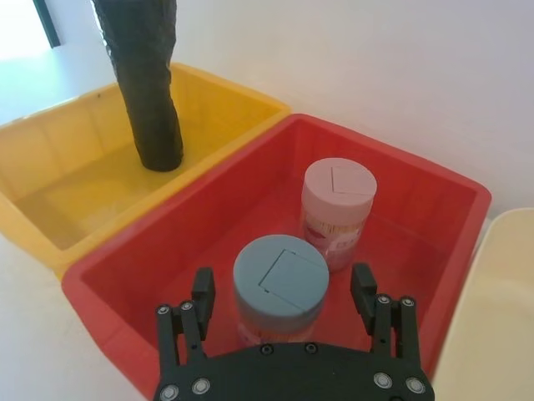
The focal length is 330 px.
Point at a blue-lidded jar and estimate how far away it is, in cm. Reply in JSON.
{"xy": [279, 287], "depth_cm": 15.8}
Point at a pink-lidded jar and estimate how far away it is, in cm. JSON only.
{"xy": [338, 209], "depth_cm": 20.9}
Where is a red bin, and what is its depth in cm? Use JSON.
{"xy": [435, 209], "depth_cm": 26.5}
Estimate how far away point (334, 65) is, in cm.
34.1
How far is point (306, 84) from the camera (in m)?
0.373
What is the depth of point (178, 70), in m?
0.379
